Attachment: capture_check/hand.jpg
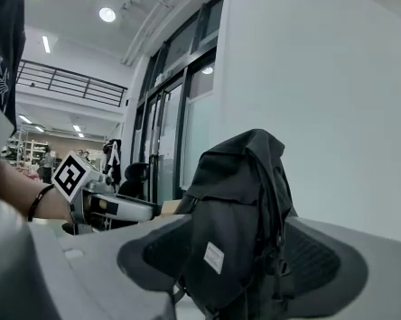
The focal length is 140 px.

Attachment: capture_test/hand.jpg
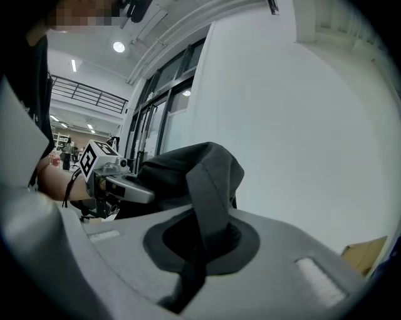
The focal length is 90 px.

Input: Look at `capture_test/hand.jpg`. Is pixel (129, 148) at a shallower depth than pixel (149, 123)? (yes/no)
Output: no
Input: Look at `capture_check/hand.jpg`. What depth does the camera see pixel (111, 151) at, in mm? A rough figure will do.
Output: About 3374 mm.
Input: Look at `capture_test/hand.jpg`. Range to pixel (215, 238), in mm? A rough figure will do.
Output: 66 mm from the camera.
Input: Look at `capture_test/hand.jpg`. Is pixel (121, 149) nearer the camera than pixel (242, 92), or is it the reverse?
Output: I'd say pixel (242, 92).
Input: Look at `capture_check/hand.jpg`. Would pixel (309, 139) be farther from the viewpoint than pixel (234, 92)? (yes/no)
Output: no
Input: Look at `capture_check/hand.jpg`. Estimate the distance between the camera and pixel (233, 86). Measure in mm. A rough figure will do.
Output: Approximately 870 mm.
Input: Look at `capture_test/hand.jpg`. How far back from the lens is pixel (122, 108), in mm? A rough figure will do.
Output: The camera is 3388 mm from pixel (122, 108).
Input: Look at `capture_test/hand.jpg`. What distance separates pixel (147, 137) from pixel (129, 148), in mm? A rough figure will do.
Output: I get 1501 mm.
